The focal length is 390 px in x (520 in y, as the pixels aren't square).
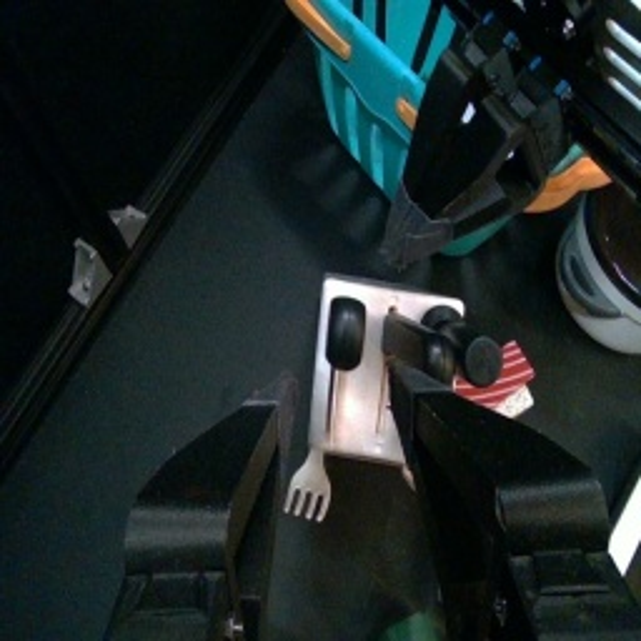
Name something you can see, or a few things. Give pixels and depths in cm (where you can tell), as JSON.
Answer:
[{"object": "teal slatted basket", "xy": [376, 103], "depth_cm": 27.5}, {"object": "holder", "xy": [369, 404]}]

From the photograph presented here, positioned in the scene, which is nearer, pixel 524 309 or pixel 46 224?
pixel 46 224

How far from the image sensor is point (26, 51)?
0.685ft

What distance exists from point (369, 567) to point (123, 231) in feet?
0.859

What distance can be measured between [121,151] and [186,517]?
28.3cm

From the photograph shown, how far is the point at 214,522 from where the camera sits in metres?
0.071

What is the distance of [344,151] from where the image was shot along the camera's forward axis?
37.7cm

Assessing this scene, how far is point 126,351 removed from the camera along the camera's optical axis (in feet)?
0.995

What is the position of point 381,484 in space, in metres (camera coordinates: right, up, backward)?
(0.042, -0.085, -0.277)

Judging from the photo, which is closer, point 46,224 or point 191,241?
point 46,224

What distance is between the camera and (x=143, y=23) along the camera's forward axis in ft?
0.895

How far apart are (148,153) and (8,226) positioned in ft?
0.375

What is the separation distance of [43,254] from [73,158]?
55mm

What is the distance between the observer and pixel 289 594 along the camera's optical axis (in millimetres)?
252

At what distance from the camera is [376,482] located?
0.910 feet

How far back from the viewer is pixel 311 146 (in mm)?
378

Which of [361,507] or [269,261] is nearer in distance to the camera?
[361,507]

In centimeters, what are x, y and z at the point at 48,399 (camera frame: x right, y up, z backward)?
(-20.0, -4.2, -28.5)
